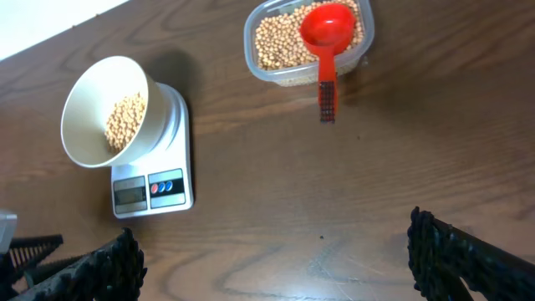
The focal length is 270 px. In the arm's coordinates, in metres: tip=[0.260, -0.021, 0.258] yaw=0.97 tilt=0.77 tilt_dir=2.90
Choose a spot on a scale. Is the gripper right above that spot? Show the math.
Scale: pixel (151, 181)
Where the gripper would land: (335, 234)
Offset right in the image ≈ -0.278 m
Offset up in the image ≈ 0.076 m
Image right, in the arm's axes = (cos(yaw), sin(yaw)) = (cos(0.97), sin(0.97)) = (0.565, 0.825)
Image up, in the arm's axes = (-sin(yaw), cos(yaw)) = (-0.825, 0.565)
Move = offset right × image right + offset up × image up = -0.278 × (0.565, 0.825) + 0.076 × (-0.825, 0.565) = (-0.220, -0.186) m
Goal = tip + move = (0.260, -0.021) + (-0.220, -0.186) = (0.040, -0.207) m
Distance to move = √((-0.220)² + (-0.186)²) = 0.288 m
Lined up (within 0.02 m)? 0.288 ≥ 0.02, so no
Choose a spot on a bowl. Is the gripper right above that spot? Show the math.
Bowl: pixel (114, 79)
Where the gripper would land: (335, 234)
Offset right in the image ≈ -0.329 m
Offset up in the image ≈ 0.235 m
Image right, in the arm's axes = (cos(yaw), sin(yaw)) = (cos(0.97), sin(0.97)) = (0.565, 0.825)
Image up, in the arm's axes = (-sin(yaw), cos(yaw)) = (-0.825, 0.565)
Move = offset right × image right + offset up × image up = -0.329 × (0.565, 0.825) + 0.235 × (-0.825, 0.565) = (-0.380, -0.139) m
Goal = tip + move = (0.260, -0.021) + (-0.380, -0.139) = (-0.120, -0.160) m
Distance to move = √((-0.380)² + (-0.139)²) = 0.405 m
Lined up (within 0.02 m)? 0.405 ≥ 0.02, so no
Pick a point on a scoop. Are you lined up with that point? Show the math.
Scoop: pixel (328, 25)
Where the gripper would land: (335, 234)
Offset right in the image ≈ 0.013 m (as if seen from straight overhead; perspective puts the point's pixel left of the landing spot)
Offset up in the image ≈ 0.256 m
Image right, in the arm's axes = (cos(yaw), sin(yaw)) = (cos(0.97), sin(0.97)) = (0.565, 0.825)
Image up, in the arm's axes = (-sin(yaw), cos(yaw)) = (-0.825, 0.565)
Move = offset right × image right + offset up × image up = 0.013 × (0.565, 0.825) + 0.256 × (-0.825, 0.565) = (-0.204, 0.155) m
Goal = tip + move = (0.260, -0.021) + (-0.204, 0.155) = (0.056, 0.134) m
Distance to move = √((-0.204)² + 0.155²) = 0.256 m
Lined up (within 0.02 m)? 0.256 ≥ 0.02, so no
